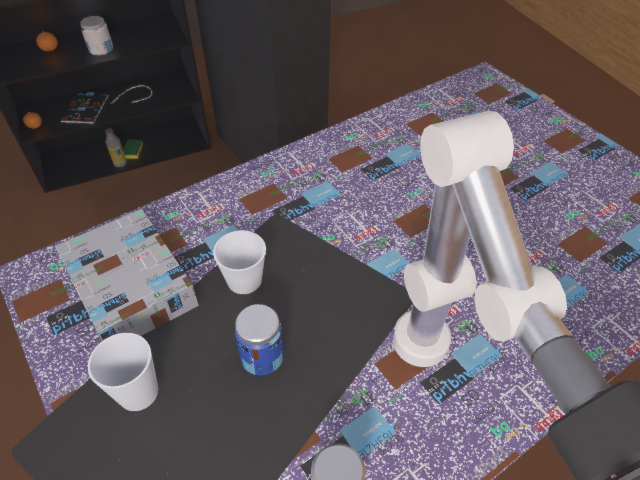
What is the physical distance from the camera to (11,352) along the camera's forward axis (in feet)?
5.815

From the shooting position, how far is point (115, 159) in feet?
7.616

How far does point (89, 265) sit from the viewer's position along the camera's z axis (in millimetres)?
910

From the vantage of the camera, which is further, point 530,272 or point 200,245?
point 200,245

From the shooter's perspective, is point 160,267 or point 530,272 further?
point 160,267

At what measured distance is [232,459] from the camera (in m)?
0.766

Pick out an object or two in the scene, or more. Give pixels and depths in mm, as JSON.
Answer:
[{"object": "cup", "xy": [241, 257], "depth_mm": 972}, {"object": "jar", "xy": [259, 339], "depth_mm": 770}]

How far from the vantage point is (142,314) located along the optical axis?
86.1cm

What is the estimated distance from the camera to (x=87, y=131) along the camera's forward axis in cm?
243.2

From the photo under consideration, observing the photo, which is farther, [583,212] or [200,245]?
[583,212]

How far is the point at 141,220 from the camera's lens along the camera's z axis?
0.979 meters

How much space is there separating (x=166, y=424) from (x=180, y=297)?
0.664 feet

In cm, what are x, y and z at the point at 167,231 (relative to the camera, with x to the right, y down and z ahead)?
(-30.0, -1.7, 104.7)

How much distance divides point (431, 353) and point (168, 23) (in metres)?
1.863

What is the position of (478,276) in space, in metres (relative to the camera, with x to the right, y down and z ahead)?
(0.293, 0.067, 0.984)

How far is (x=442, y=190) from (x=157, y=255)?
529 mm

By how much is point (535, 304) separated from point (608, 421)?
0.470 feet

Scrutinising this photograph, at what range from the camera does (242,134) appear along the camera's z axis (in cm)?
222.7
